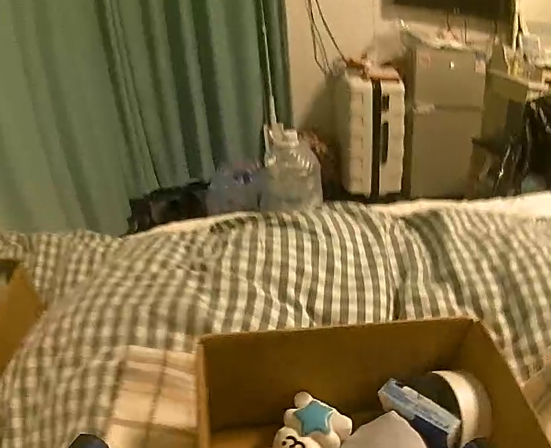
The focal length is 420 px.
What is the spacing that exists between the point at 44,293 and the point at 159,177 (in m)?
1.929

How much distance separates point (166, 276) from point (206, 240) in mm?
118

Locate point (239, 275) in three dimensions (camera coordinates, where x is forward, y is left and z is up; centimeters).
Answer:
(45.0, 3.8, -5.5)

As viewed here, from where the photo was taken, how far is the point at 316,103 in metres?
2.282

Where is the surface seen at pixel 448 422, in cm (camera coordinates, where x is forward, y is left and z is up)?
(26.1, -12.5, -13.7)

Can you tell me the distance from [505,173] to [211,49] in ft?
5.078

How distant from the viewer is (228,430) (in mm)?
313

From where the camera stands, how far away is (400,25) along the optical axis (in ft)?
6.801

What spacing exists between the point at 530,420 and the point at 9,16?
1475 mm

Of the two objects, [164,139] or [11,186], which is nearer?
[11,186]

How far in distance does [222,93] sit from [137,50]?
527mm

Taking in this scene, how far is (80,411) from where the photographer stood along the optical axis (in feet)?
1.002

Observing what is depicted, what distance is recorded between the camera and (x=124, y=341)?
362 millimetres

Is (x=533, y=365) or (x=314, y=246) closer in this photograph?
(x=533, y=365)

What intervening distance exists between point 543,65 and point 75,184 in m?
2.438

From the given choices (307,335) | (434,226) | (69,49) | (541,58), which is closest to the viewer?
(307,335)

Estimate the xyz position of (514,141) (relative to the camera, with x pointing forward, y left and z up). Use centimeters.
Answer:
(136.2, -85.5, 34.4)

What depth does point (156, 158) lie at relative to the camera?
235.7 cm

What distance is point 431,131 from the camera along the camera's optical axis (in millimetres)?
1971

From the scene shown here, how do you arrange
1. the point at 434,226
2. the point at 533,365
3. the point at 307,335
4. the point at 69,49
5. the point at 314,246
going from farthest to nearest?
the point at 69,49 > the point at 434,226 > the point at 314,246 > the point at 533,365 > the point at 307,335

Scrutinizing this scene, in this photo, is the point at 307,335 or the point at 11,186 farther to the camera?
the point at 11,186

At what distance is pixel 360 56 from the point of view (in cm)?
215.6

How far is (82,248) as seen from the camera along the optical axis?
1.958 feet
